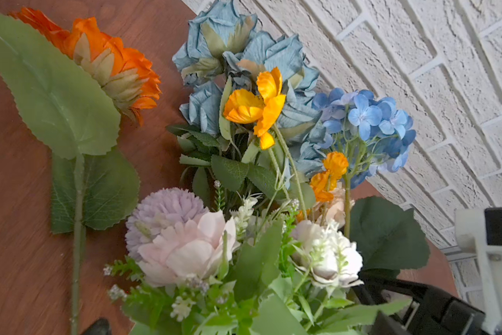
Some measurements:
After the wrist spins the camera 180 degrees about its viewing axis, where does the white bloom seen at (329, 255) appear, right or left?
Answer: left
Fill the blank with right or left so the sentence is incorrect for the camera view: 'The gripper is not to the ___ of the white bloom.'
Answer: left
